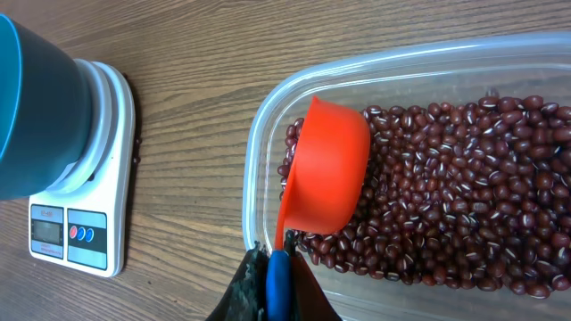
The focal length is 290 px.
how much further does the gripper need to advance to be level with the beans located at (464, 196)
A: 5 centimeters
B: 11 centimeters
A: 5 centimeters
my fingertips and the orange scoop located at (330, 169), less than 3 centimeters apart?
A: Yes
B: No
B: No
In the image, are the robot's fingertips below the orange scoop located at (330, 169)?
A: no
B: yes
B: yes
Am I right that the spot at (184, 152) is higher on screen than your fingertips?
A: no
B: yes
B: yes
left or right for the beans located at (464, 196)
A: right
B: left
A: right
